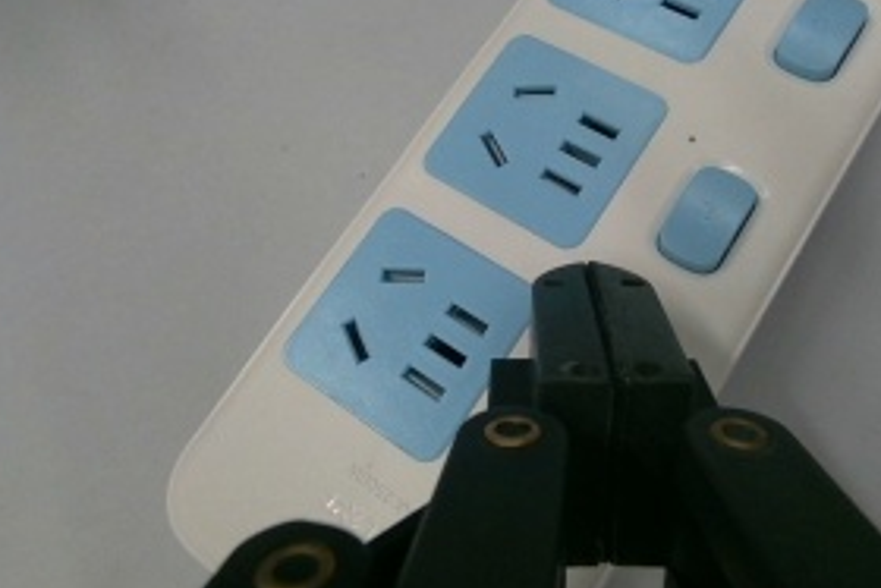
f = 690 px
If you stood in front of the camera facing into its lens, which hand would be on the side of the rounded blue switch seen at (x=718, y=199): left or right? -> Left
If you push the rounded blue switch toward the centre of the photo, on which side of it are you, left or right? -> Right
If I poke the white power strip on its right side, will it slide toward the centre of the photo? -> Yes
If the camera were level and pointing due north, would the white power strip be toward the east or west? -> East
